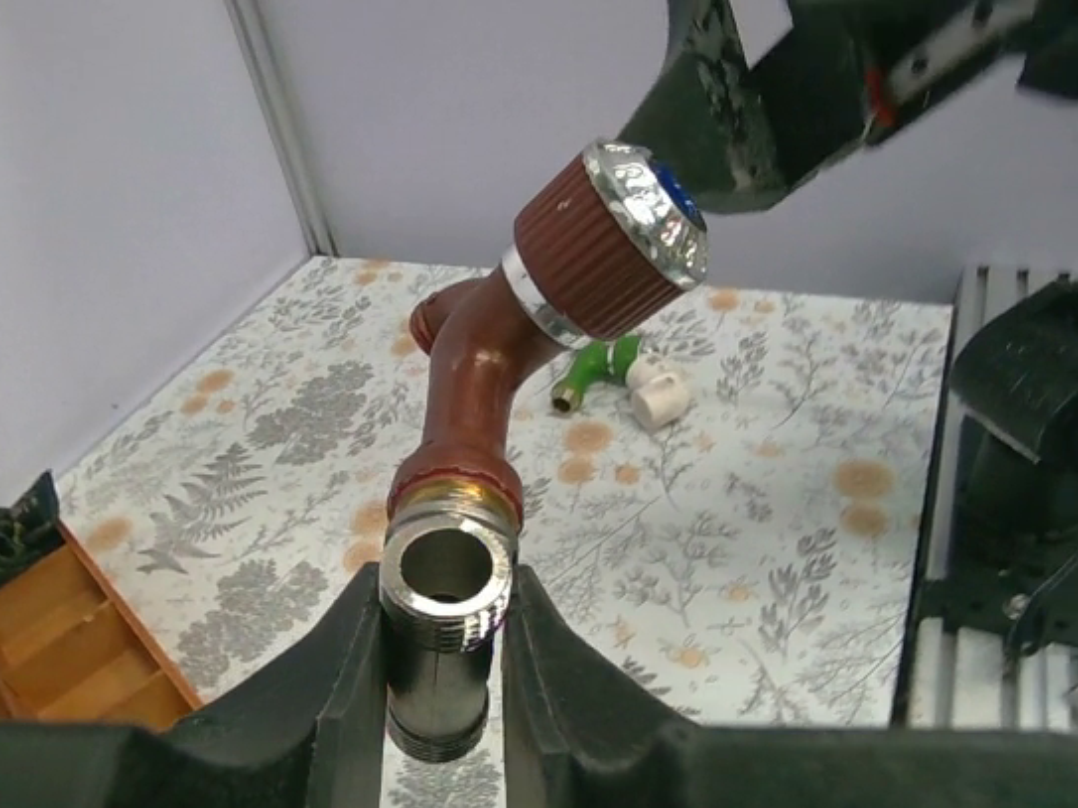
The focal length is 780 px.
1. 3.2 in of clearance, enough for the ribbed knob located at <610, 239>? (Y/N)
Y
